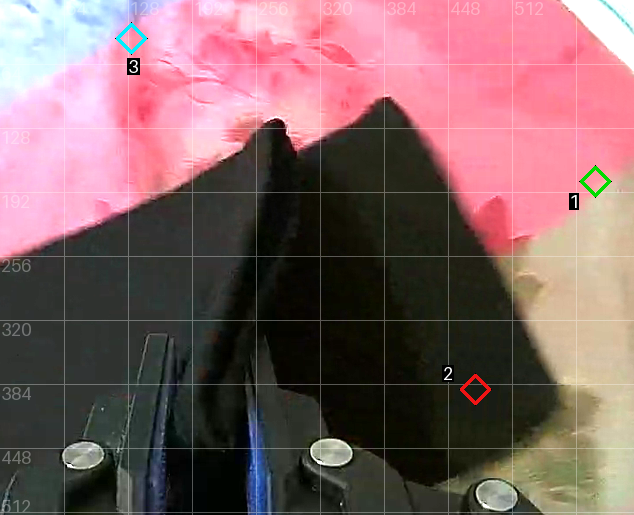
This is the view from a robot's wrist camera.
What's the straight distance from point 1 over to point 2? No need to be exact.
9 cm.
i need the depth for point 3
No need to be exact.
30 cm.
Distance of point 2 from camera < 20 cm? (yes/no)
Yes.
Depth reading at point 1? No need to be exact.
17 cm.
